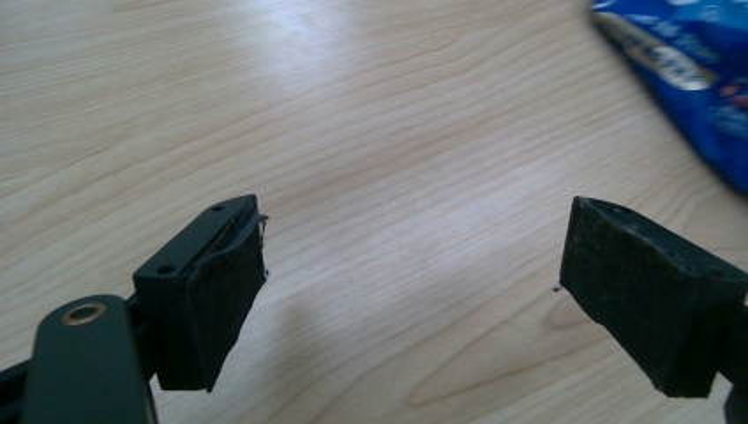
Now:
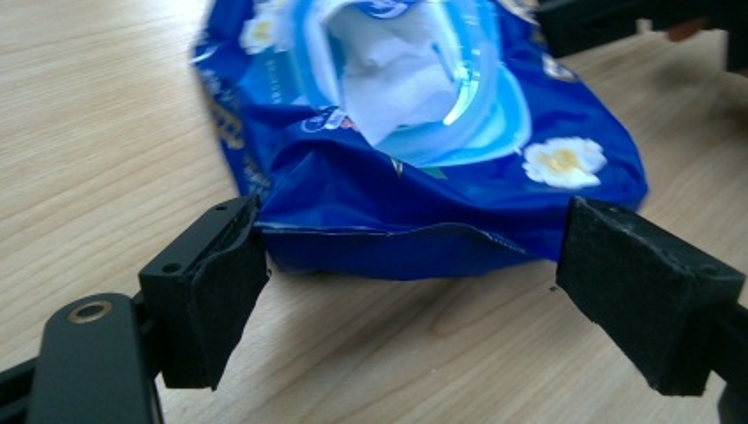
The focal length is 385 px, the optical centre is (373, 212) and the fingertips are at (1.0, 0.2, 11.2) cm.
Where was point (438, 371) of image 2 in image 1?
[553, 363]
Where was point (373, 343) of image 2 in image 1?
[486, 325]
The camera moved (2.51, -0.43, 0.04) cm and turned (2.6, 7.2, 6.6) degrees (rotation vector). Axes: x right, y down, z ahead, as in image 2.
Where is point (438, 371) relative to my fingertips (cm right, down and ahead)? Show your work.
In image 1: (553, 363)
Lens distortion: small
With the camera's turn undone = (553, 363) rotated by (-2.6, -7.2, -6.6) degrees = (516, 357)
Disparity in x = 516 - 438 = 78 px
Pixels from centre = 516 - 373 = 143 px
Depth = (focal length * move right - pixels from centre * move ahead) / disparity = (385 * 2.51 - 143 * 0.04) / 78 = (966.35 - 5.72) / 78 = 960.63 / 78 = 12.3 cm
Right of the camera = (x - centre x) * depth / focal length = (438 - 373) * 12.3 / 385 = 2.1 cm
Down from the camera = (y - centre y) * depth / focal length = (371 - 212) * 12.3 / 385 = 5.1 cm
From the fingertips = (right, down, depth) - fingertips = (2.1, 5.1, 12.3) - (1.0, 0.2, 11.2) = (1.1, 4.9, 1.1) cm
Between the fingers? no
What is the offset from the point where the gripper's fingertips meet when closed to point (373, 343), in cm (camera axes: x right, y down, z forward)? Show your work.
In image 1: (486, 325)
Lens distortion: small
With the camera's turn undone = (486, 325) rotated by (-2.6, -7.2, -6.6) degrees = (449, 330)
Disparity in x = 449 - 373 = 76 px
Pixels from centre = 449 - 373 = 76 px
Depth = (focal length * move right - pixels from centre * move ahead) / disparity = (385 * 2.51 - 76 * 0.04) / 76 = (966.35 - 3.04) / 76 = 963.31 / 76 = 12.7 cm
Right of the camera = (x - centre x) * depth / focal length = (373 - 373) * 12.7 / 385 = 0.0 cm
Down from the camera = (y - centre y) * depth / focal length = (343 - 212) * 12.7 / 385 = 4.3 cm
From the fingertips = (right, down, depth) - fingertips = (0.0, 4.3, 12.7) - (1.0, 0.2, 11.2) = (-1.0, 4.1, 1.5) cm
Between the fingers? no
